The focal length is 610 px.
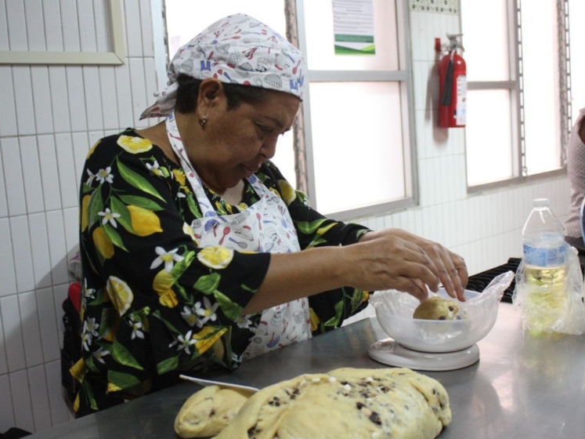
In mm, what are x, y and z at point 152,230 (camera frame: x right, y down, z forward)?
(-260, 21, 1124)

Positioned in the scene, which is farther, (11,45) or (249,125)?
(11,45)

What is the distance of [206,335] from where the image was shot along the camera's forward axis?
3.72ft

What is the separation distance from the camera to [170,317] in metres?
1.11

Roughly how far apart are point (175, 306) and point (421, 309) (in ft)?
1.71

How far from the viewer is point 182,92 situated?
4.53ft

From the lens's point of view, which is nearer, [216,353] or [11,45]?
[216,353]

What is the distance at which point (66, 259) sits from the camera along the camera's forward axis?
234 cm

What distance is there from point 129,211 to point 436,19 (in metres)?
3.04

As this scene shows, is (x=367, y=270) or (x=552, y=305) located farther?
(x=552, y=305)

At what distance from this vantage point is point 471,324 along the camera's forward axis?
4.00 ft

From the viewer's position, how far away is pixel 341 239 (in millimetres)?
1601

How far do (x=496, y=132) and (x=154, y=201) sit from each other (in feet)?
12.1

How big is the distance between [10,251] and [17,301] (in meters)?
0.19

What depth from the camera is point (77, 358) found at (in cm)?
217

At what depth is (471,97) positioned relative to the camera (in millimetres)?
4148

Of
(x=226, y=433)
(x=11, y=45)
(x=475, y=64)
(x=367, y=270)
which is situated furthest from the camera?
(x=475, y=64)

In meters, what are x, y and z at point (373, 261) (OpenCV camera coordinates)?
(0.16, 0.08, 1.17)

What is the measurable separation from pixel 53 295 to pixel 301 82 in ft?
4.83

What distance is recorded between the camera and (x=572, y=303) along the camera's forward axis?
1383 millimetres

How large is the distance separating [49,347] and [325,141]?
1.78 meters

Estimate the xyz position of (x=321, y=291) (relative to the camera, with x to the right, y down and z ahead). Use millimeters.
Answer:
(56, 140, 1184)

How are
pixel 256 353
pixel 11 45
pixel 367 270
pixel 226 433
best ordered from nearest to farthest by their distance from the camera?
pixel 226 433 → pixel 367 270 → pixel 256 353 → pixel 11 45
